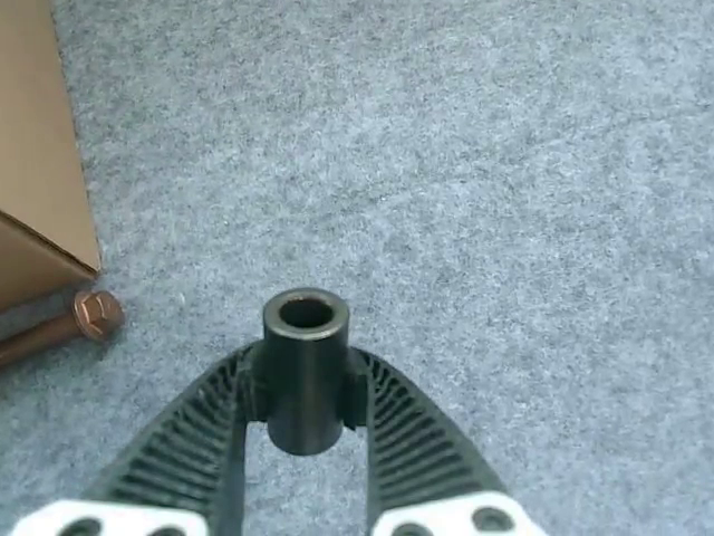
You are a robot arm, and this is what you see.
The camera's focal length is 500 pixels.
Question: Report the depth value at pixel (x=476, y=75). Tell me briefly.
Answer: That's 22.4 centimeters.

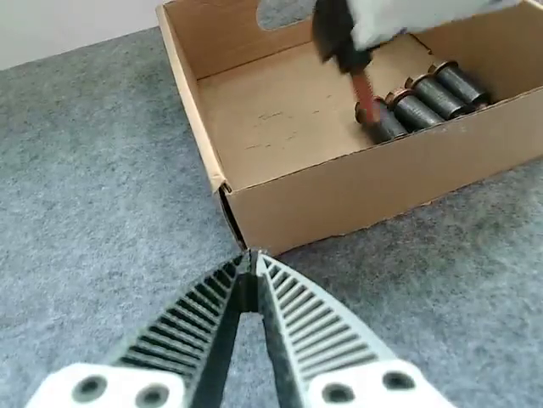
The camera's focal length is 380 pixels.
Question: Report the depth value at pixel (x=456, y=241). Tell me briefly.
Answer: That's 19.3 centimeters.

